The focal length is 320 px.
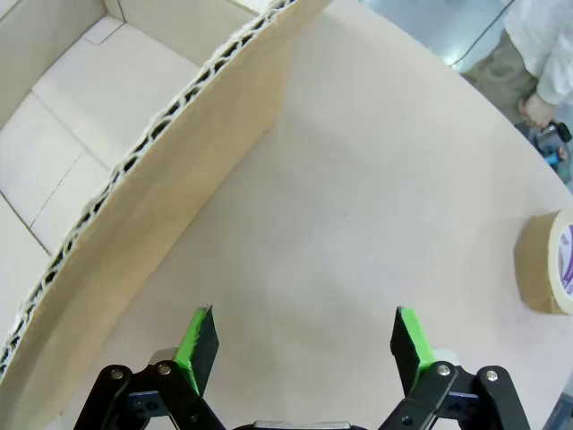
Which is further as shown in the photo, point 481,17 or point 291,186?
point 481,17

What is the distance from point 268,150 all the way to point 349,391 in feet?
0.70

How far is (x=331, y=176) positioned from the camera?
0.893 ft

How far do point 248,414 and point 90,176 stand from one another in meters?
0.24

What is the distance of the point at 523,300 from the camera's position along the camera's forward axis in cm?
27.6

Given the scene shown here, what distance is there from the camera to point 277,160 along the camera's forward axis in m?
0.27

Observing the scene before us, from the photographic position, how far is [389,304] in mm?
260

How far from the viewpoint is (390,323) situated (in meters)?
0.26

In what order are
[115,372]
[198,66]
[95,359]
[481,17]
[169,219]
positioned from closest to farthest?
[115,372] < [169,219] < [95,359] < [198,66] < [481,17]

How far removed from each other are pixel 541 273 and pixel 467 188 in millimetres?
115

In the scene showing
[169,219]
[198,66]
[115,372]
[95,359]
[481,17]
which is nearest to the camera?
[115,372]

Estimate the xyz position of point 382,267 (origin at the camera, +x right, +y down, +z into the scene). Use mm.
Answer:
(80, 37, 265)

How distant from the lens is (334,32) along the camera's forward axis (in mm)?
299

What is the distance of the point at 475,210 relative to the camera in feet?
0.93

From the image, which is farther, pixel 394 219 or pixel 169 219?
pixel 394 219

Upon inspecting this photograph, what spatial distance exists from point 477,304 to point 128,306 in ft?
1.02

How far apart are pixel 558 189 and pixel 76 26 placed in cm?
59.7

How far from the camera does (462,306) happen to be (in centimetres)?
26.7

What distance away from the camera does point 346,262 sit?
0.26 m

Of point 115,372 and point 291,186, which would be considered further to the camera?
point 291,186

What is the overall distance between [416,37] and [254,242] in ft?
5.40

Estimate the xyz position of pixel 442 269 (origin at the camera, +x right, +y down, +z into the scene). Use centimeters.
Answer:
(14.0, 4.2, 27.1)

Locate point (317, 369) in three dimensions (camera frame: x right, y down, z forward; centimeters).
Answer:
(2.4, 11.9, 24.5)
